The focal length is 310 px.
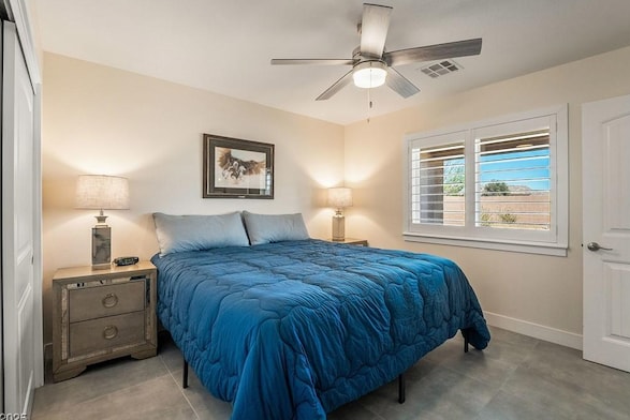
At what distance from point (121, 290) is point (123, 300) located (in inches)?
3.0

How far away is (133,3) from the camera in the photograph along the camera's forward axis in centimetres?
190

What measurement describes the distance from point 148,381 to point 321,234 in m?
2.83

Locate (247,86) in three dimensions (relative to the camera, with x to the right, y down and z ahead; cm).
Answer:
(-71, -130, 319)

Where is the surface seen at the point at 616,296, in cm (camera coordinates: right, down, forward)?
(231, 66, 243)

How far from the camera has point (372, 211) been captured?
4.32 m

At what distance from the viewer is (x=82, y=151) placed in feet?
8.56

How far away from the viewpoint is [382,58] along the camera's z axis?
2.03 m

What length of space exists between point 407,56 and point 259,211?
2437 millimetres

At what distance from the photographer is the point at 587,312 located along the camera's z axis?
2543 millimetres

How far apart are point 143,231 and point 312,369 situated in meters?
2.30

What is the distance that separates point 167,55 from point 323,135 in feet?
7.79

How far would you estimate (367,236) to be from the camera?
4406 millimetres

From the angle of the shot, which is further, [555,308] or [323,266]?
[555,308]

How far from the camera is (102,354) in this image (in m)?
2.24

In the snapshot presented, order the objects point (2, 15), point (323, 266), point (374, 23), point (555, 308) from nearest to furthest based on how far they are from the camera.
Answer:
point (2, 15) < point (374, 23) < point (323, 266) < point (555, 308)

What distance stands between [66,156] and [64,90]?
0.55 m

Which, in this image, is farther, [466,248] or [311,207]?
[311,207]

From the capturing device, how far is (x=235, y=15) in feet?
6.62

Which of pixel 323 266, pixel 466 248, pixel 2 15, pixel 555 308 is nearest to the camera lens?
pixel 2 15

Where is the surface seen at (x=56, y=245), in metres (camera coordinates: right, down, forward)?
(-2.11, 0.29, 2.49)

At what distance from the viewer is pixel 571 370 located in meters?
2.35

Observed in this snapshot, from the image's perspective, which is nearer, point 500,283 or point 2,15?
point 2,15
